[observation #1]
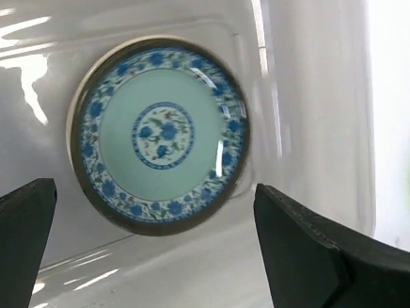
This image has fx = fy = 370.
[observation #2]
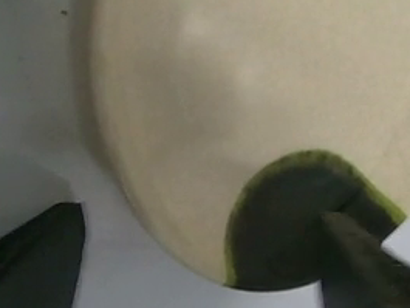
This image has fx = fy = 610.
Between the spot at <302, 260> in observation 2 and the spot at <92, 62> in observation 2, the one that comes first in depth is the spot at <92, 62> in observation 2.
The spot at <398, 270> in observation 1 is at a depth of 6.5 centimeters.
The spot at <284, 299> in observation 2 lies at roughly 21.2 centimeters from the camera.
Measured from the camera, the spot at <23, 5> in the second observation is 12.9 centimeters away.
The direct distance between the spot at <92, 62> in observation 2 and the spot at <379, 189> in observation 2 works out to 11.5 centimeters.
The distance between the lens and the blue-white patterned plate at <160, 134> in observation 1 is 28.9 centimeters.
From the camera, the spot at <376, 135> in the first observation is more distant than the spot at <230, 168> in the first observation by 16.0 centimeters.
